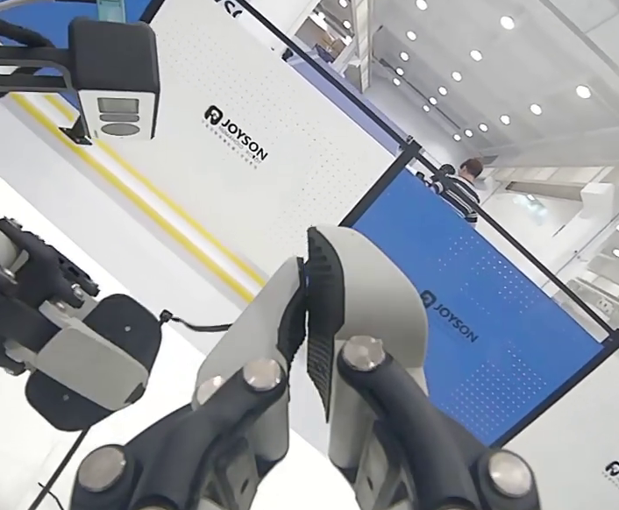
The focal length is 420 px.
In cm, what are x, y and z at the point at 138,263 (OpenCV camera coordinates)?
(-61.3, 2.5, 156.3)

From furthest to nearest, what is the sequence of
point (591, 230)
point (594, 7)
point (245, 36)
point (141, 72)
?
point (591, 230), point (594, 7), point (245, 36), point (141, 72)

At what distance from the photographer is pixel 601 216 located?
437.5 centimetres

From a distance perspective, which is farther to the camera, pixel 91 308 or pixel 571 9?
pixel 571 9

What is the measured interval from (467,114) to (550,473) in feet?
16.03

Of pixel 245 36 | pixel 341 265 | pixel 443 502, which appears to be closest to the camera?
pixel 443 502

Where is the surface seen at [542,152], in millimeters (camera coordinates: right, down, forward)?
(2968, -1304, 5252)

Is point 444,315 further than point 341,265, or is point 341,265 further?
point 444,315

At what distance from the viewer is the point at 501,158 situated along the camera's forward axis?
18.441 ft

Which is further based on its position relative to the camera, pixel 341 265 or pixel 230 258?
pixel 230 258

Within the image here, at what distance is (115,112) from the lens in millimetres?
188

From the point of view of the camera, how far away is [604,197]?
4284 mm

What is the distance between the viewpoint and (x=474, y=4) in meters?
3.95

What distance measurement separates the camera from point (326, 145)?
4.764 feet

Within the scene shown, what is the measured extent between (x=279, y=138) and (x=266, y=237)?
1.180 ft

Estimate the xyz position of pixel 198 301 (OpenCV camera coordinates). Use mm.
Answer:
(-404, 161, 1598)

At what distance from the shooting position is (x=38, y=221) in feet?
1.87

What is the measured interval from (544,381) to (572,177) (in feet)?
13.42

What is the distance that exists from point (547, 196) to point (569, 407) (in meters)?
4.12

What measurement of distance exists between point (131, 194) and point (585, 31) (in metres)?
3.76

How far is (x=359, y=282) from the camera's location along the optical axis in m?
0.10

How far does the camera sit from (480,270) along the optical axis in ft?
4.76

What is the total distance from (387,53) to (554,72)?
2074 millimetres
